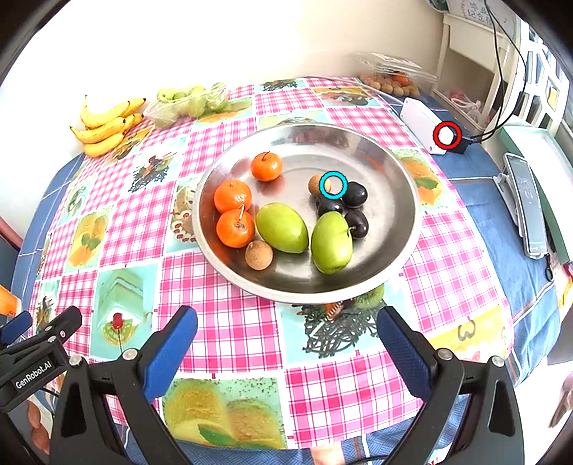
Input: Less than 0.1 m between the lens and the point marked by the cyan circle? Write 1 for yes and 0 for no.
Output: 0
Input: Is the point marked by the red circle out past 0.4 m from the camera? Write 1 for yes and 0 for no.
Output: 0
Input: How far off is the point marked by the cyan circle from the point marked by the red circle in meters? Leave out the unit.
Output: 0.209
